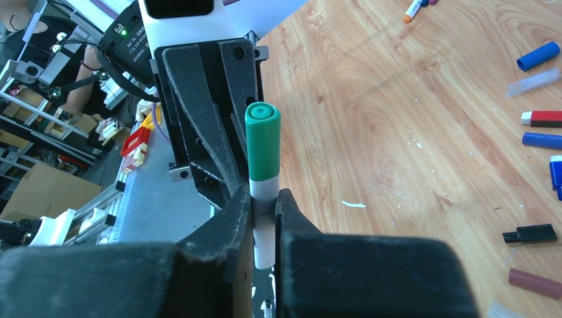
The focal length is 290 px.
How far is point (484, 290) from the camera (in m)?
0.241
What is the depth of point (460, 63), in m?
0.359
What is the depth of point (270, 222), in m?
0.124
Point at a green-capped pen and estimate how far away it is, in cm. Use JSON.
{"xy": [262, 114], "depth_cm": 9.5}
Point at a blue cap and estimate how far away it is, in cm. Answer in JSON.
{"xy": [545, 53], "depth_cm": 29.0}
